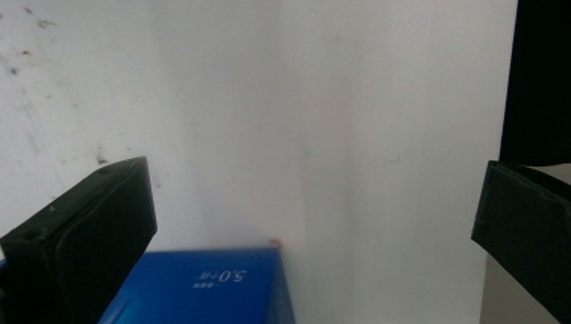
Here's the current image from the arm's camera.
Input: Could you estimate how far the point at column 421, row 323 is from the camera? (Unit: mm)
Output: 263 mm
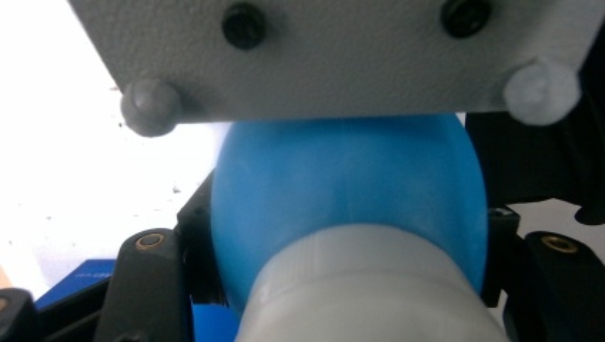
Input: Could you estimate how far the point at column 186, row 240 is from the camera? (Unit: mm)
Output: 90 mm
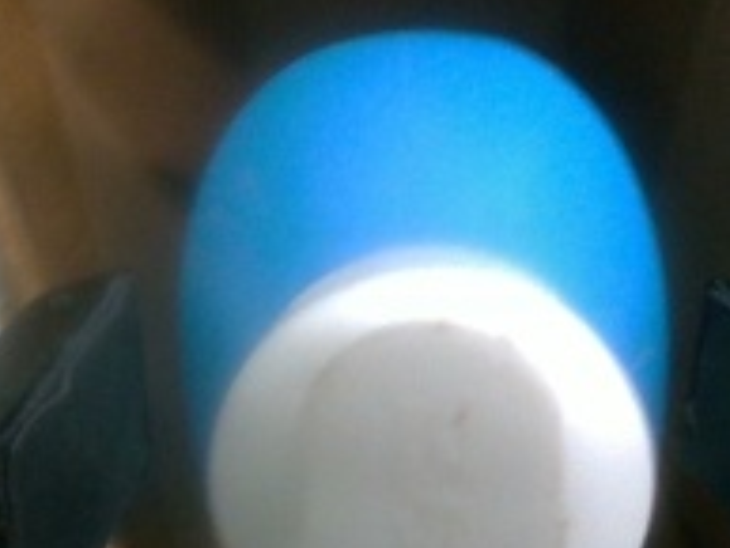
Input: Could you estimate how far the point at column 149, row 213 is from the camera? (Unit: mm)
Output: 125 mm
